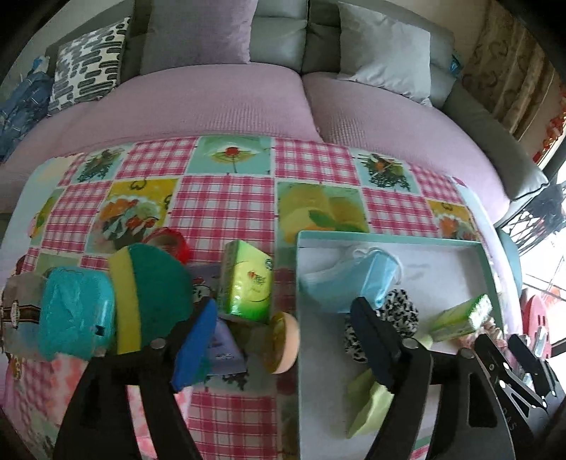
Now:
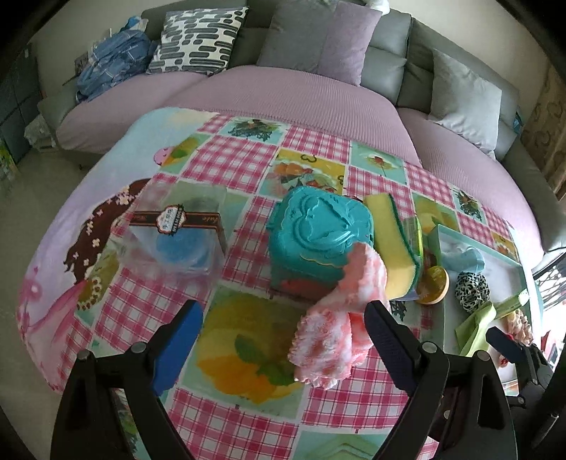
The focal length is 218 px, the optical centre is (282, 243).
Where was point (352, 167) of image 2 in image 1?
[187, 177]
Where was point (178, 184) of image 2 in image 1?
[39, 257]
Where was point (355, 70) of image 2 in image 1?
[240, 46]
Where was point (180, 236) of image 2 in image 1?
[22, 328]
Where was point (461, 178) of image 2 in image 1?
[378, 138]
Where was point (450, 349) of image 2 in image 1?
[340, 413]
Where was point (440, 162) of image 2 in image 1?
[345, 125]
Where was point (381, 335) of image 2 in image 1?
on the gripper
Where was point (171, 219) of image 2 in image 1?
[15, 314]
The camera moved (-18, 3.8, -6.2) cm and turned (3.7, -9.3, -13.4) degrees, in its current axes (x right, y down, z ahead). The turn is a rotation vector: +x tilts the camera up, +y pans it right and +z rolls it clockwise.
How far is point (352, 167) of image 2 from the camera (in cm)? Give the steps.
Match in image 1: (187, 177)
Lens distortion: too large to triangulate
Depth by eye ~ 34.2 cm
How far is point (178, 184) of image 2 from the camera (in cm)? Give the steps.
Match in image 1: (39, 257)
Lens distortion: too large to triangulate
Depth by eye ~ 28.4 cm
